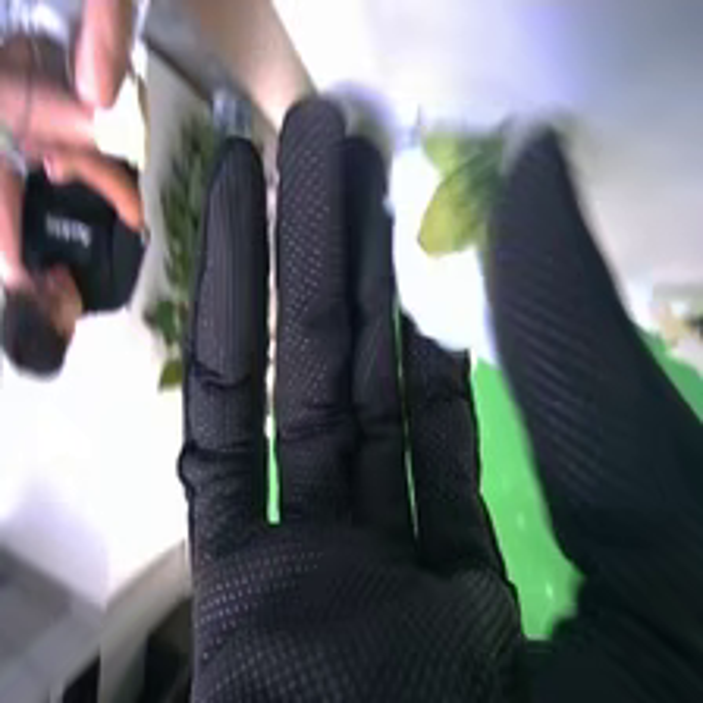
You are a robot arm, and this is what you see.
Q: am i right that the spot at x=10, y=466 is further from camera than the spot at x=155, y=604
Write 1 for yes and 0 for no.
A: 0
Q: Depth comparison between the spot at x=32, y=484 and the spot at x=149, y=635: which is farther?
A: the spot at x=149, y=635
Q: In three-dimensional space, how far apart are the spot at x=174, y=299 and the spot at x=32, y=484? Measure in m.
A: about 1.24m
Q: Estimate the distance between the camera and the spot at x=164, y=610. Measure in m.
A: about 3.24m
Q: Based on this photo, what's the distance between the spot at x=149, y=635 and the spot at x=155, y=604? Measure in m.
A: about 0.15m
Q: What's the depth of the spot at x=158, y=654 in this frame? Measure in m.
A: about 2.96m
